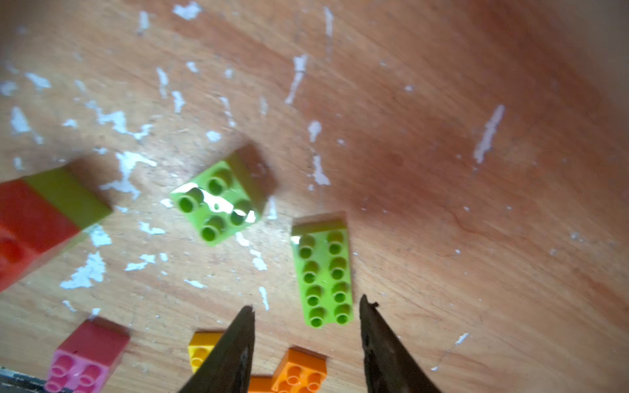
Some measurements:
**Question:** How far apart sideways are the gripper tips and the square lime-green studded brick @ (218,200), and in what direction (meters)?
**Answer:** 0.043 m to the left.

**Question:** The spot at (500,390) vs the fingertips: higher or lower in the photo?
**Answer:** Lower.

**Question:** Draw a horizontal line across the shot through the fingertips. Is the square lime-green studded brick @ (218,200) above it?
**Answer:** Yes.

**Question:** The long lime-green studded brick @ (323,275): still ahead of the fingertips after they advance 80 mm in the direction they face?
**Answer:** No.

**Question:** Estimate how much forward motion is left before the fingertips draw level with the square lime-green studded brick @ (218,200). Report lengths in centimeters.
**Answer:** 2.8 cm.

